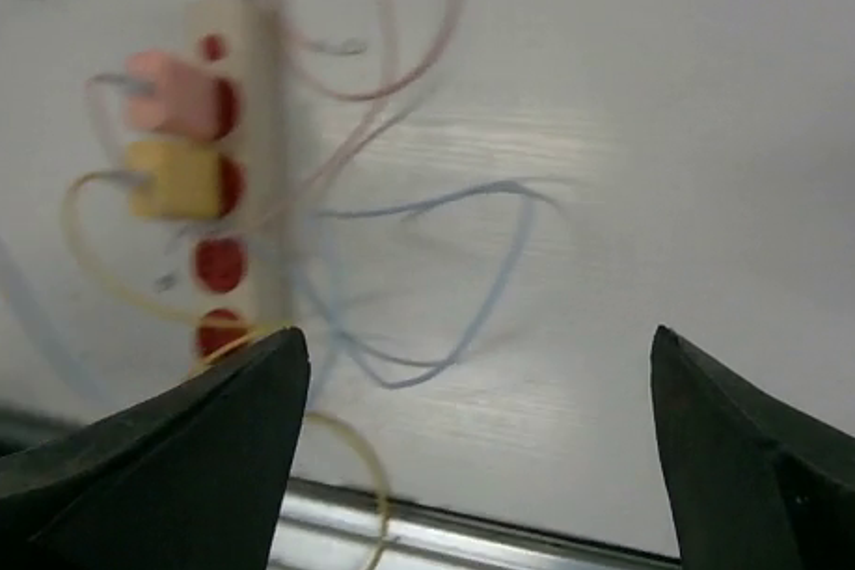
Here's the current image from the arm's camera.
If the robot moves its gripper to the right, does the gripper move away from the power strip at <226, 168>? Yes.
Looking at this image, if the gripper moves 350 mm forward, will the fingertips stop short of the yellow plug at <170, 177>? No.
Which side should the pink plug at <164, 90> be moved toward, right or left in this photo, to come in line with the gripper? Right.
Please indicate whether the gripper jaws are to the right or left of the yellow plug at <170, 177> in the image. Right.
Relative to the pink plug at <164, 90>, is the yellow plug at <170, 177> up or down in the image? Down.
